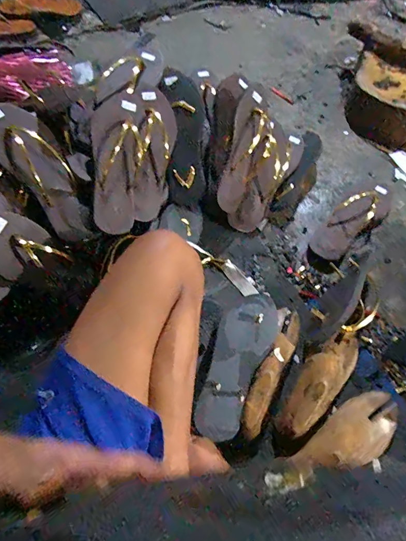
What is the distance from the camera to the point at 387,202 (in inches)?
30.06

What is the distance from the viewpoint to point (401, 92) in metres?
0.861

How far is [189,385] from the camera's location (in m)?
0.464

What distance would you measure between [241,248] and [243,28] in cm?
90.8

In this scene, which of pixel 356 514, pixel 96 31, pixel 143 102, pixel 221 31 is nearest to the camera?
pixel 356 514

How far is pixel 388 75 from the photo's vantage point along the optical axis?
2.981ft

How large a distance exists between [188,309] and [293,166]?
45.5cm

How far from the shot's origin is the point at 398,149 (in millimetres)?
837

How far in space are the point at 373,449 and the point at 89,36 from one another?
1.262 metres

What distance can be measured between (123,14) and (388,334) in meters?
1.149

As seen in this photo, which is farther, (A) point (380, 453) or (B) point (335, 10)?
(B) point (335, 10)

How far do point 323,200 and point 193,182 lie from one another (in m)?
0.316

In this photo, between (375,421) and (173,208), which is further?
(173,208)

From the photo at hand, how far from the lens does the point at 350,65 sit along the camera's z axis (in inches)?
40.47

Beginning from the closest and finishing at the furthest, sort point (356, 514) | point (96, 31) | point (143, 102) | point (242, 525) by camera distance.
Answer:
point (242, 525), point (356, 514), point (143, 102), point (96, 31)

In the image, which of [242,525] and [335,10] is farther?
[335,10]

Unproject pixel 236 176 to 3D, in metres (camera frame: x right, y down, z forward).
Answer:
(0.067, -0.189, 0.699)

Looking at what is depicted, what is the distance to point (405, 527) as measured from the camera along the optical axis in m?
0.520

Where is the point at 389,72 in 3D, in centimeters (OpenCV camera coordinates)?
(49.5, -52.5, 91.4)

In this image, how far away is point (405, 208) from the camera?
76.1 cm

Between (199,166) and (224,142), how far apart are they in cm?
6.8

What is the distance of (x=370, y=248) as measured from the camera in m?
0.712

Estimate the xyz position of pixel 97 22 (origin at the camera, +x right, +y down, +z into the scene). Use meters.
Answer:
(-0.310, -0.730, 1.026)
